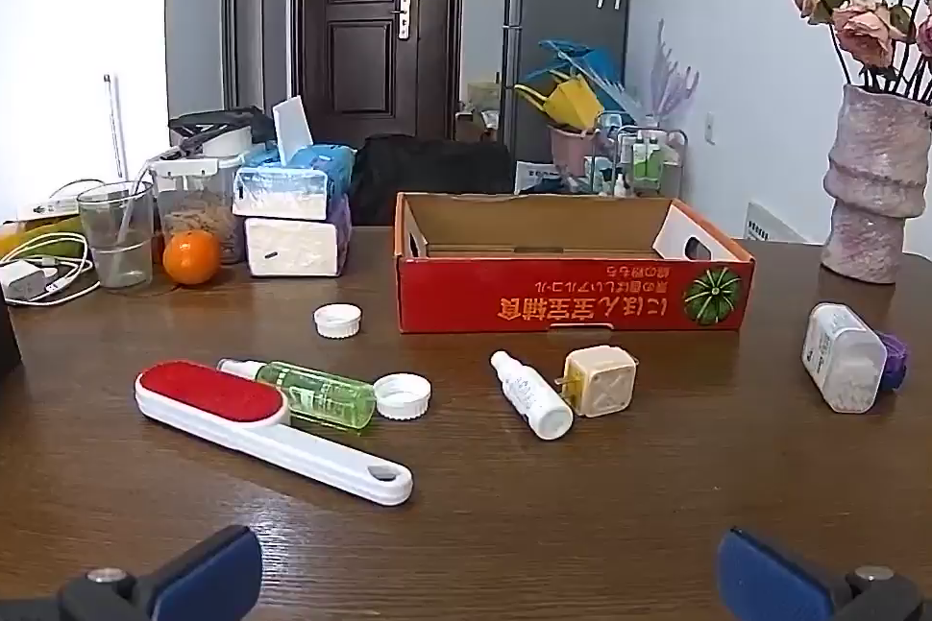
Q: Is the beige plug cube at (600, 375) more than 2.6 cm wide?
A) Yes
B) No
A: A
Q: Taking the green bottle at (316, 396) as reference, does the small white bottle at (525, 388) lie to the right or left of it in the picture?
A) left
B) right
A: B
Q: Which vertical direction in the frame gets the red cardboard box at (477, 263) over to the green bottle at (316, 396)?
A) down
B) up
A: A
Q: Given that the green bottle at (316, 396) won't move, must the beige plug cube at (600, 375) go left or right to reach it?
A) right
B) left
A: B
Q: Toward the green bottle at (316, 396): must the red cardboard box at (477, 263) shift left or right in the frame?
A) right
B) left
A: B
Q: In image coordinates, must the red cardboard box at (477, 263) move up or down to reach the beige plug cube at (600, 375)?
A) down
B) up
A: A
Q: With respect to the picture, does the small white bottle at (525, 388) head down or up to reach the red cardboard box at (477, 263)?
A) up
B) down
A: A
